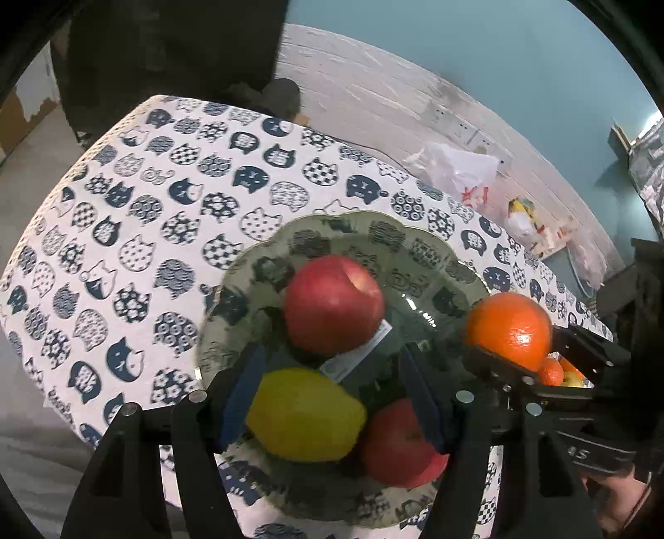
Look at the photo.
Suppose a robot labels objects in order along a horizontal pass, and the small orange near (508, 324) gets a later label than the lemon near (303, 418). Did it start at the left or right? left
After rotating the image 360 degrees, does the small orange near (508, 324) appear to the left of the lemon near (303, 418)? no
